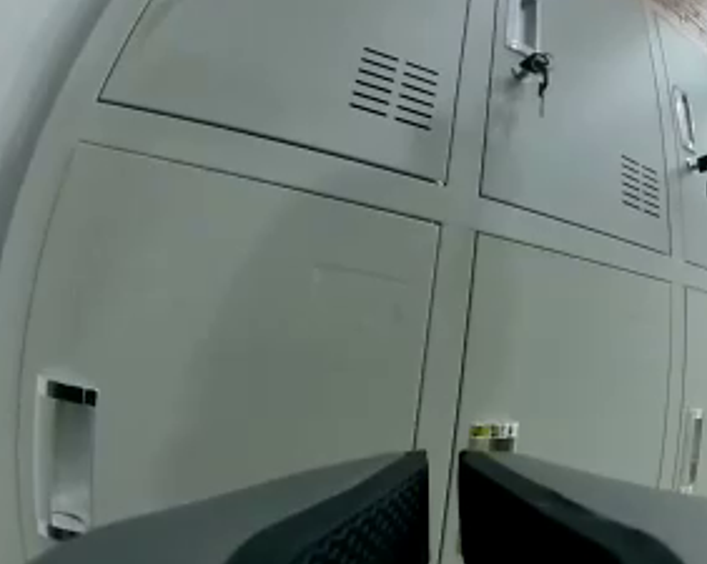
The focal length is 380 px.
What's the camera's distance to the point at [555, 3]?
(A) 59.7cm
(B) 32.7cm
B
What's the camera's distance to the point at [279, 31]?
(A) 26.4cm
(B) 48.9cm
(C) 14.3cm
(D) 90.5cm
A
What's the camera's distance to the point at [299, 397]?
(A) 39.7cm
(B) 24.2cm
B
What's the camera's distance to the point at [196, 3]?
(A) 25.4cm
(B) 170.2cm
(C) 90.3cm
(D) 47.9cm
A
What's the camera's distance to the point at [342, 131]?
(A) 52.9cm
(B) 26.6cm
B
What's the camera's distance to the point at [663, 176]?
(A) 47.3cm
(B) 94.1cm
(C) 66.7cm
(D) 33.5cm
D
